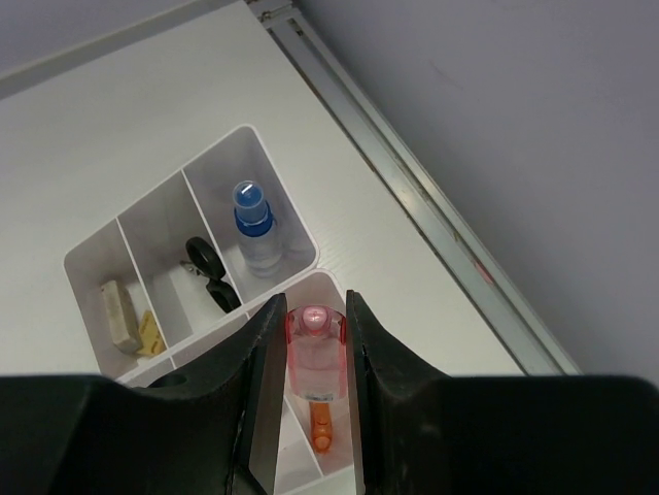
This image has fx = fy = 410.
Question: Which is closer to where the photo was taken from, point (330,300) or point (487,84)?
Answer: Point (330,300).

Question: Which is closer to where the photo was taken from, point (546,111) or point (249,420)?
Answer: Point (249,420).

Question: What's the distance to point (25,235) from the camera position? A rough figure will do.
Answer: 34 centimeters.

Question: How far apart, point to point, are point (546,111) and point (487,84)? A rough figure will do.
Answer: 5 centimeters.

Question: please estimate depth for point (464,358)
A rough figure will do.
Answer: 34 centimeters.

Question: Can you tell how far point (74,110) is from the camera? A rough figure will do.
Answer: 38 centimeters.

